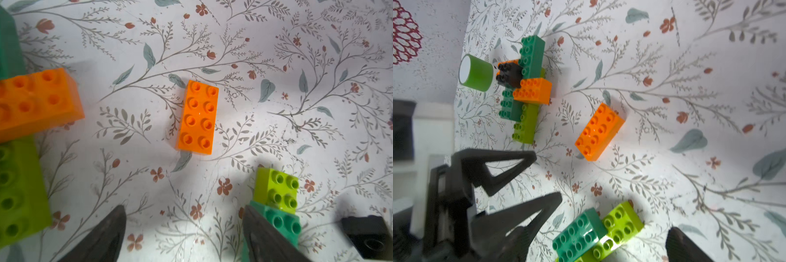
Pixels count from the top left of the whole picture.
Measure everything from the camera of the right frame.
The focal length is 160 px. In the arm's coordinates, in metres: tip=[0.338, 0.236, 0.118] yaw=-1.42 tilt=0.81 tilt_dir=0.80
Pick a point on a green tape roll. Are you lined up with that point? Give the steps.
Green tape roll: pixel (476, 72)
Spot straight below the gripper: (648, 206)
Gap right in the picture ≈ -0.324 m
Gap up in the picture ≈ 0.221 m
Picture right, in the arm's axes = (cos(yaw), sin(yaw)) = (cos(-1.42), sin(-1.42)) = (0.150, -0.989)
Picture up, in the arm's axes = (-sin(yaw), cos(yaw)) = (0.989, 0.150)
Move = gap right * picture right + gap up * picture up = -0.324 * (0.150, -0.989) + 0.221 * (0.989, 0.150) = (0.170, 0.354) m
Target = tip + move = (0.338, 0.236) + (0.170, 0.354) = (0.508, 0.590) m
Length of the move = sqrt(0.170^2 + 0.354^2) = 0.393 m
Lined up (within 0.02 m)? 0.393 >= 0.02, so no
